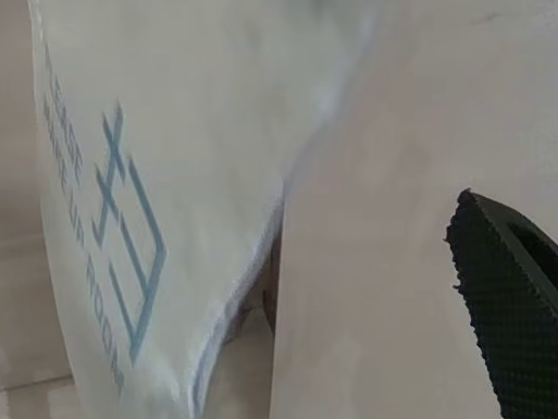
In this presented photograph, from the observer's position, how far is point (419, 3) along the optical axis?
0.342 metres

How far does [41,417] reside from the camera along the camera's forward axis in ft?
3.481

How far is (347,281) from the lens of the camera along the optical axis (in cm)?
50.7

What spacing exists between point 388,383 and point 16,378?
2.553 ft

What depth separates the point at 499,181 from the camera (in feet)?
1.075

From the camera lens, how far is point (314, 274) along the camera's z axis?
55.9 cm

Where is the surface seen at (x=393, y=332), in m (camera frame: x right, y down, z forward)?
(0.068, 0.078, 0.466)

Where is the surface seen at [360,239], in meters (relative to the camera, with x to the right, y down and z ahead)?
(0.048, 0.020, 0.469)

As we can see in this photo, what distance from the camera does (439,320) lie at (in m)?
0.407

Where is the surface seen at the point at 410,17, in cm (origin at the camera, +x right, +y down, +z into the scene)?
(5.8, -8.9, 35.2)

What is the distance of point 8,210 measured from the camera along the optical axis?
853 mm

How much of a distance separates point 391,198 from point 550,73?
0.479 ft

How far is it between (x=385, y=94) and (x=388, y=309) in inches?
5.59

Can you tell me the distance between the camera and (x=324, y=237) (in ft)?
1.704

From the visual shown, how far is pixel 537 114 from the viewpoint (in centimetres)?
29.6
